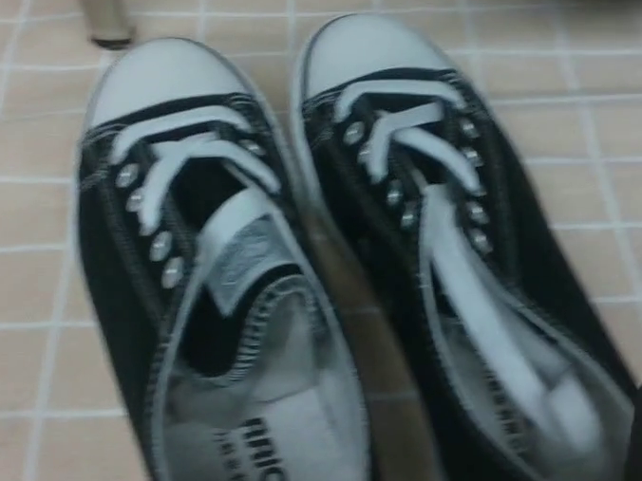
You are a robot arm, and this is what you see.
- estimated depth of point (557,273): 29.7 cm
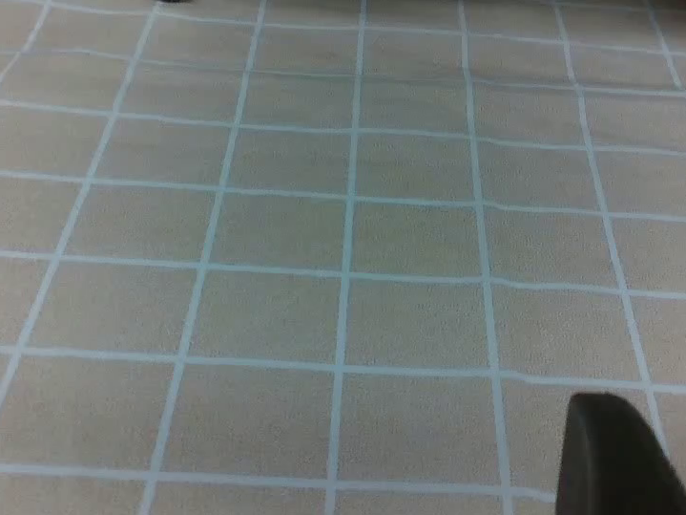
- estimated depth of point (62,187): 31.5 cm
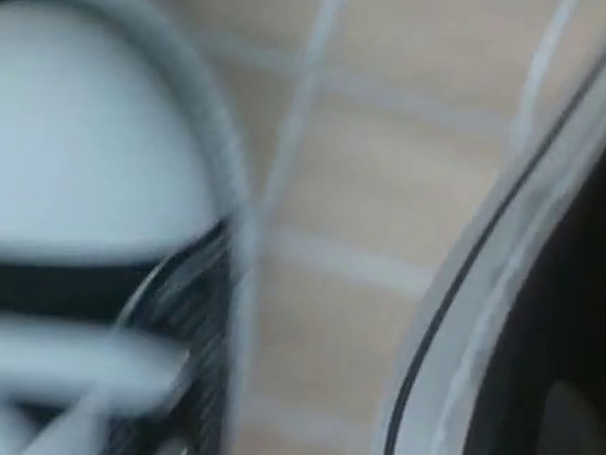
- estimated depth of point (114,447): 21.9 cm
